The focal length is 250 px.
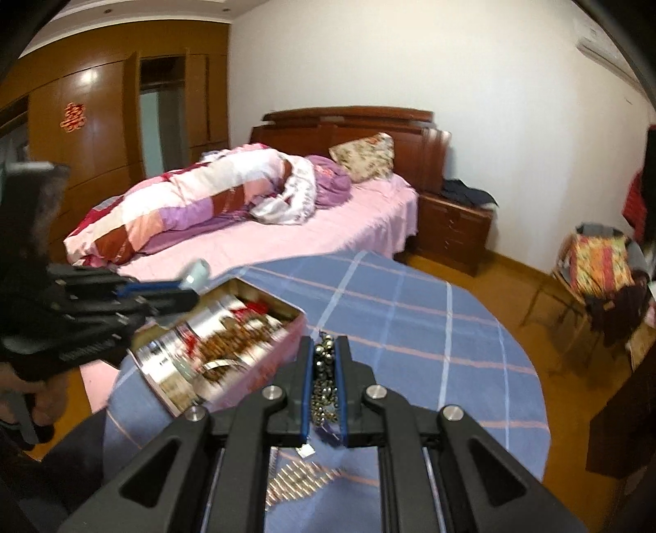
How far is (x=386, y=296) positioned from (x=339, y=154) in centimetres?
165.0

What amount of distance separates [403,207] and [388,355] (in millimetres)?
1266

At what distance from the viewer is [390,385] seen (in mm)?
271

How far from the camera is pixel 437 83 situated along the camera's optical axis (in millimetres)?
1320

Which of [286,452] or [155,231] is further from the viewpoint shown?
[155,231]

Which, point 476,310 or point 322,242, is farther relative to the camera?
point 322,242

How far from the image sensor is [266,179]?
1.062m

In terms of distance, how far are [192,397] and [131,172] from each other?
2.862 meters

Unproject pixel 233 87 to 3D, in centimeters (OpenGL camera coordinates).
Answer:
(-111.5, 249.4, -239.8)

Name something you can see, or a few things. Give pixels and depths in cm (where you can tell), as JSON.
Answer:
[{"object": "tin", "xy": [230, 349], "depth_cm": 29.3}, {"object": "bangle", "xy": [197, 273]}]

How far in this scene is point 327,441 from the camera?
21.6 cm

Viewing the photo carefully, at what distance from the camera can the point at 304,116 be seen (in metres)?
2.012

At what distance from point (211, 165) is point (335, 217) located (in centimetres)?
61.8

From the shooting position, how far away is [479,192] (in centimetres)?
148.7

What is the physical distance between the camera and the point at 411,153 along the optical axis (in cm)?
156.8

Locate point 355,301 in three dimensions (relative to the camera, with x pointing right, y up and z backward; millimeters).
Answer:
(56, -34, -394)

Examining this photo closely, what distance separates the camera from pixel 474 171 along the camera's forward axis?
1525 mm

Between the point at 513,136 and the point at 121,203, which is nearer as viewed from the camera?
the point at 121,203
